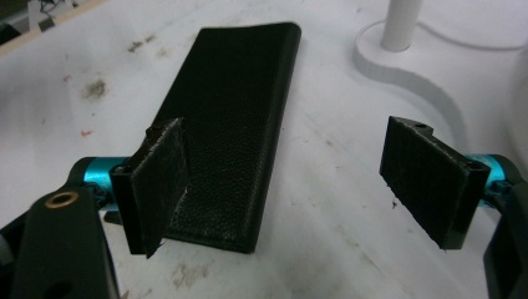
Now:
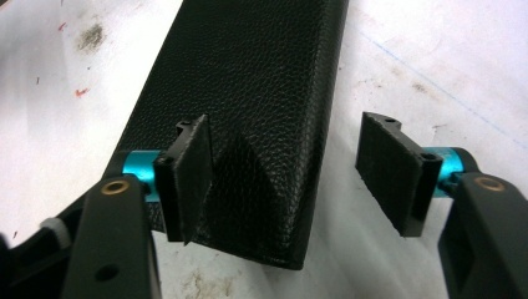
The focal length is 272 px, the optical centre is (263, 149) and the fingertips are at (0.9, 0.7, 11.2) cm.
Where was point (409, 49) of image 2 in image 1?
[324, 119]
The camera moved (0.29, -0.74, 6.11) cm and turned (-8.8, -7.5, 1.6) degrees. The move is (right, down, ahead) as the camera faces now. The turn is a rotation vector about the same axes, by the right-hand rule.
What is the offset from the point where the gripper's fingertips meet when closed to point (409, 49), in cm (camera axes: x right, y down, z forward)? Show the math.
In image 1: (324, 119)
Lens distortion: small
Without the rotation = (324, 119) rotated by (8.8, 7.5, -1.6) degrees = (364, 71)
Disparity in x = 364 - 409 = -45 px
Pixels from centre = 364 - 263 = 101 px
Depth = (focal length * move right - pixels from centre * move ahead) / disparity = (272 * 0.29 - 101 * 6.11) / (-45) = (78.88 - 617.11) / (-45) = -538.23 / (-45) = 12.0 cm
Right of the camera = (x - centre x) * depth / focal length = (409 - 263) * 12.0 / 272 = 6.4 cm
Down from the camera = (y - centre y) * depth / focal length = (49 - 149) * 12.0 / 272 = -4.4 cm
From the fingertips = (right, down, depth) - fingertips = (6.4, -4.4, 12.0) - (0.9, 0.7, 11.2) = (5.5, -5.1, 0.8) cm
Between the fingers? no
